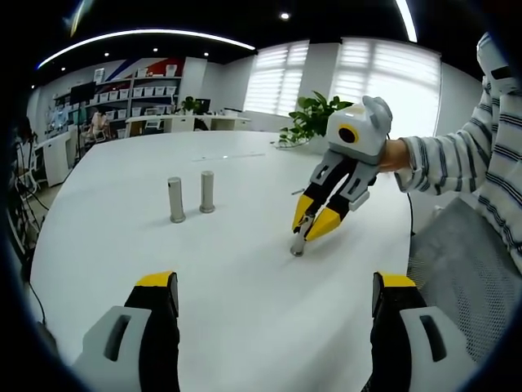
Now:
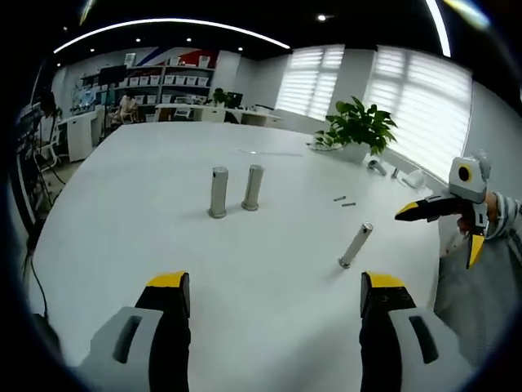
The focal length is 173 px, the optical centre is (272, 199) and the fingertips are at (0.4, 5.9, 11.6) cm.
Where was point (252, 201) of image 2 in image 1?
[208, 204]
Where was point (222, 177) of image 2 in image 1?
[176, 186]
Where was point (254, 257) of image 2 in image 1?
[210, 254]
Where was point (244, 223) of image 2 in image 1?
[201, 225]
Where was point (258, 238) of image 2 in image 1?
[214, 237]
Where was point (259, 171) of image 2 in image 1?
[210, 176]
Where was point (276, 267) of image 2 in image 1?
[231, 261]
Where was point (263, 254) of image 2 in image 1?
[219, 250]
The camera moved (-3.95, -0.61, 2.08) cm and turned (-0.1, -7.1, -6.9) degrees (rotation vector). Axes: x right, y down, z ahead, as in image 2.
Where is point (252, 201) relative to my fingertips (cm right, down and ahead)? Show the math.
Match in image 1: (208, 204)
Lens distortion: too large to triangulate
Depth by eye: about 24.8 cm
Right of the camera = (x - centre x) * depth / focal length = (252 - 272) * 24.8 / 173 = -2.9 cm
Down from the camera = (y - centre y) * depth / focal length = (201 - 199) * 24.8 / 173 = 0.3 cm
From the fingertips = (right, down, depth) - fingertips = (-2.9, 0.3, 24.8) - (0.4, 5.9, 11.6) = (-3.3, -5.6, 13.2) cm
Would the fingertips close on that exact spot? no
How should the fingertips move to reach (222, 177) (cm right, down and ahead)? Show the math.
Match in image 1: (176, 186)
Lens distortion: too large to triangulate
Depth by eye: about 19.6 cm
Right of the camera = (x - centre x) * depth / focal length = (222 - 272) * 19.6 / 173 = -5.7 cm
Down from the camera = (y - centre y) * depth / focal length = (177 - 199) * 19.6 / 173 = -2.5 cm
From the fingertips = (right, down, depth) - fingertips = (-5.7, -2.5, 19.6) - (0.4, 5.9, 11.6) = (-6.1, -8.4, 8.0) cm
Would the fingertips close on that exact spot? no
